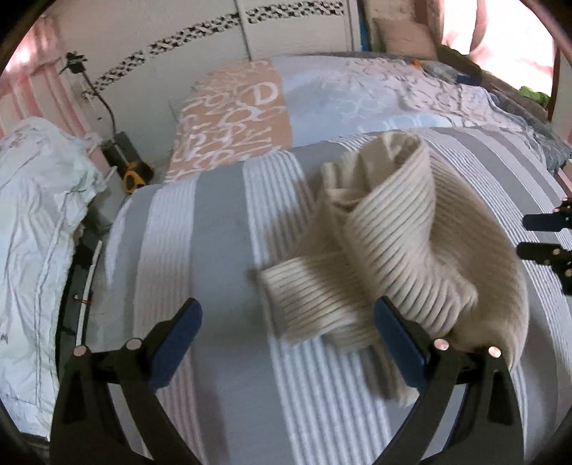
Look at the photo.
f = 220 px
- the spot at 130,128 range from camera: 176.2 centimetres
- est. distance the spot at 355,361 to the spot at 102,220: 218.4 centimetres
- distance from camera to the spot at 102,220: 147.9 centimetres
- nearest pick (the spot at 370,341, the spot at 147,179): the spot at 370,341
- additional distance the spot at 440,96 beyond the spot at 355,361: 60.1 centimetres
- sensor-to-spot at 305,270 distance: 19.0 centimetres
